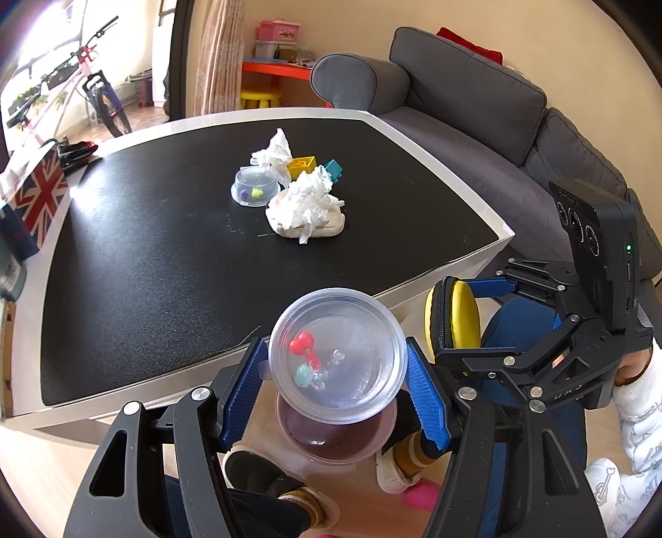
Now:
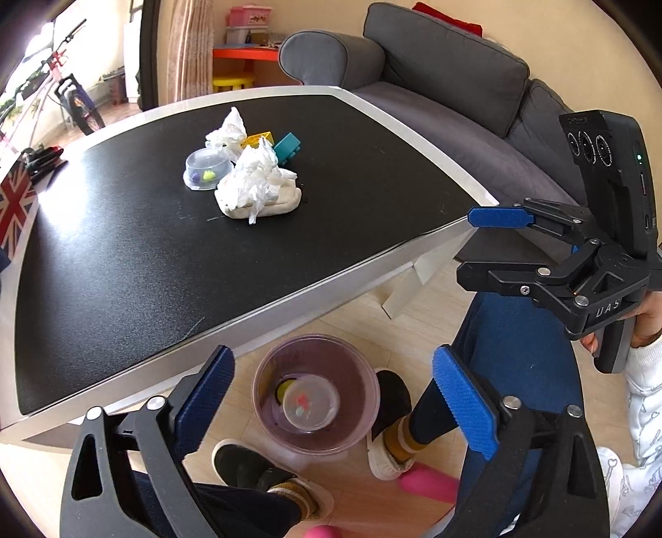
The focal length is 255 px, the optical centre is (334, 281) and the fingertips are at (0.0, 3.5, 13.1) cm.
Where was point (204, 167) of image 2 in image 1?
[254, 185]
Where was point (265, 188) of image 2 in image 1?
[318, 212]
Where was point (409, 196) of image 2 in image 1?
[435, 227]
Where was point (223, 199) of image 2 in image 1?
[275, 218]
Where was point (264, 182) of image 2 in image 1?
[317, 207]
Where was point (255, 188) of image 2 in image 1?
[309, 212]
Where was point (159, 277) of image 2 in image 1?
[212, 285]
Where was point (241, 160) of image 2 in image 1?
[296, 184]
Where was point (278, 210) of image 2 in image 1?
[326, 233]
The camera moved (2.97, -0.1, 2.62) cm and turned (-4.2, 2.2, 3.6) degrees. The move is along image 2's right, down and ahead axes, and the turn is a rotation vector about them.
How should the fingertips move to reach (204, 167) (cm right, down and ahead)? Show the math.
Match in image 1: (254, 185)
Lens distortion: too large to triangulate
Estimated depth ≈ 23.3 cm
Right of the camera ≈ -14.2 cm
Down from the camera ≈ -12.4 cm
Offset = (right, down, depth) - fingertips = (-14.2, -12.4, 23.3) - (0.0, 3.5, 13.1) = (-14.2, -15.9, 10.2) cm
Between the fingers? no
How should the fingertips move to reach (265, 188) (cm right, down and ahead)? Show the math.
Match in image 1: (318, 212)
Lens distortion: too large to triangulate
Estimated depth ≈ 20.1 cm
Right of the camera ≈ -5.8 cm
Down from the camera ≈ -7.9 cm
Offset = (right, down, depth) - fingertips = (-5.8, -7.9, 20.1) - (0.0, 3.5, 13.1) = (-5.8, -11.4, 7.0) cm
Between the fingers? no
